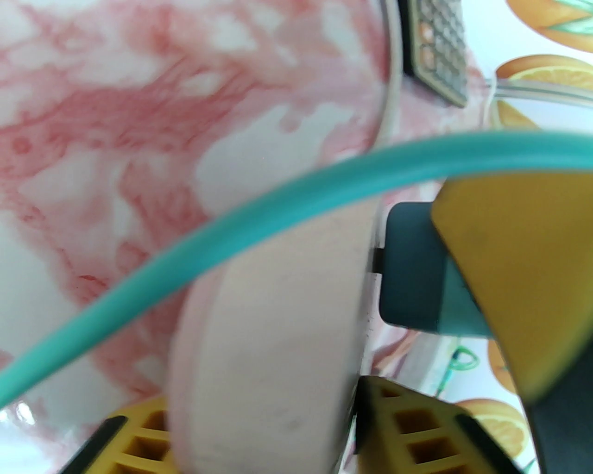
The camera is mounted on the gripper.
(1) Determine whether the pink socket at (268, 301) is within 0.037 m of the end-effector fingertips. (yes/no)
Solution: no
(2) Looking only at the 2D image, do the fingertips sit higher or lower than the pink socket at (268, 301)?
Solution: lower
